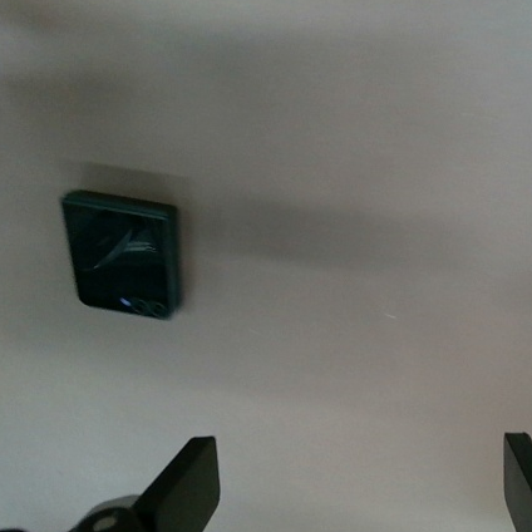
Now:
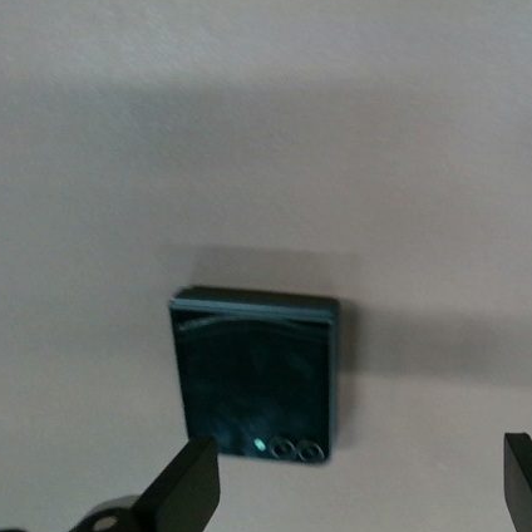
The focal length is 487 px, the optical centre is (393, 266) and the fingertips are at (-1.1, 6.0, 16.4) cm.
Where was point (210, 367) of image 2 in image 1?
[89, 244]
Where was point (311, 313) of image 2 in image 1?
[152, 212]
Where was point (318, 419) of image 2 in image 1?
[162, 287]
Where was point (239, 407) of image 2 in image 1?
[111, 275]
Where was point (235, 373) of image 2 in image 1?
[105, 250]
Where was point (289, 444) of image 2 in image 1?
[143, 303]
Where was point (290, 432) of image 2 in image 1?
[143, 294]
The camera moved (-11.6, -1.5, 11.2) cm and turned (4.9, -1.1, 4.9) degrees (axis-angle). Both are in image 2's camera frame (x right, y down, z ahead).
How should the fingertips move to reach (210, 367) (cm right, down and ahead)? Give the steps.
In image 1: (89, 244)
Lens distortion: small
Without the rotation = (89, 244) rotated by (-4.9, 1.1, -4.9) degrees = (102, 311)
Shift in x = 102 − 210 = -108 px
Pixels from centre = 102 − 393 = -291 px
Depth = (focal length × move right − pixels from centre × move ahead) ÷ shift = (487 × (-11.6) − (-291) × 11.2) ÷ (-108) = (-5649.2 − (-3259.2)) ÷ (-108) = -2390 ÷ (-108) = 22.1 cm
Right of the camera = (x − centre x) × depth ÷ focal length = (210 − 393) × 22.1 ÷ 487 = -8.3 cm
Down from the camera = (y − centre y) × depth ÷ focal length = (367 − 266) × 22.1 ÷ 487 = 4.6 cm
From the fingertips = (right, down, depth) − fingertips = (-8.3, 4.6, 22.1) − (-1.1, 6.0, 16.4) = (-7.2, -1.4, 5.7) cm
Between the fingers? no
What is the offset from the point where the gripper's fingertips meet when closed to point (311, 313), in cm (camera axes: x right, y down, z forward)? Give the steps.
In image 1: (152, 212)
Lens distortion: small
Without the rotation = (152, 212) rotated by (-4.9, 1.1, -4.9) degrees = (163, 274)
Shift in x = 163 − 311 = -148 px
Pixels from centre = 163 − 393 = -230 px
Depth = (focal length × move right − pixels from centre × move ahead) ÷ shift = (487 × (-11.6) − (-230) × 11.2) ÷ (-148) = (-5649.2 − (-2576)) ÷ (-148) = -3073.2 ÷ (-148) = 20.8 cm
Right of the camera = (x − centre x) × depth ÷ focal length = (311 − 393) × 20.8 ÷ 487 = -3.5 cm
Down from the camera = (y − centre y) × depth ÷ focal length = (313 − 266) × 20.8 ÷ 487 = 2.0 cm
From the fingertips = (right, down, depth) − fingertips = (-3.5, 2.0, 20.8) − (-1.1, 6.0, 16.4) = (-2.4, -4.0, 4.4) cm
Between the fingers? no
